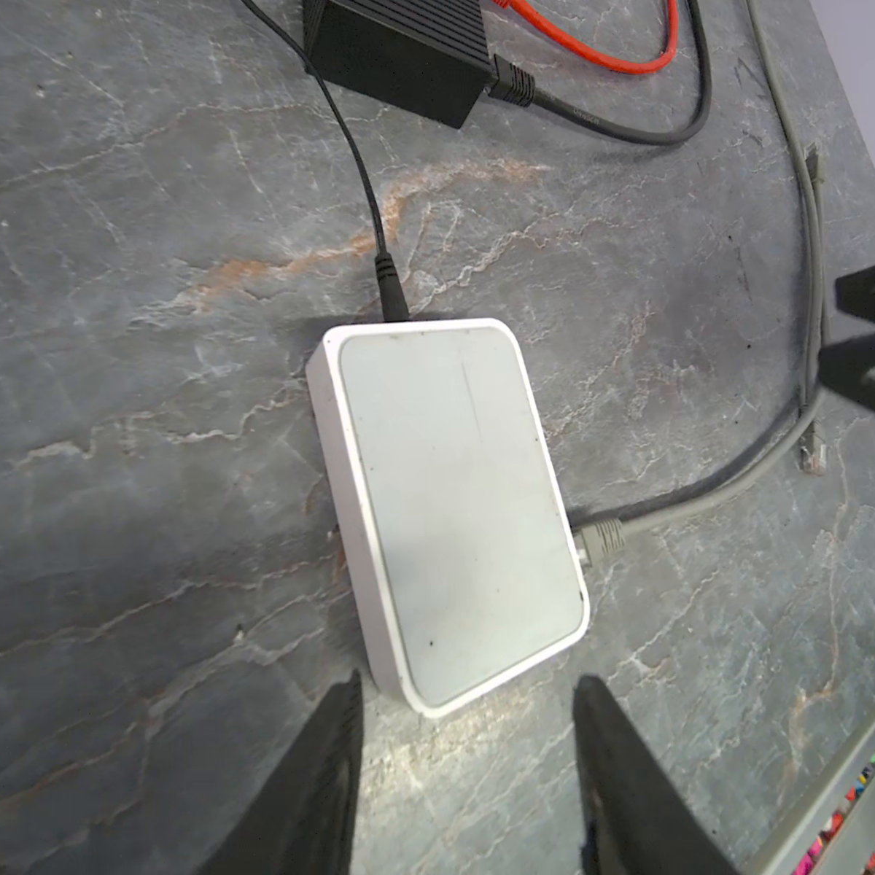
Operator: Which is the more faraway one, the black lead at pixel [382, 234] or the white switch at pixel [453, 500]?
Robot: The black lead, I'd say.
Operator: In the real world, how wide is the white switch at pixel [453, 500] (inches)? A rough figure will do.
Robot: The white switch at pixel [453, 500]: about 3 in.
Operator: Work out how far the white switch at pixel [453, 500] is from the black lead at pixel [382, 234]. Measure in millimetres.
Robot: Just about 97 mm.
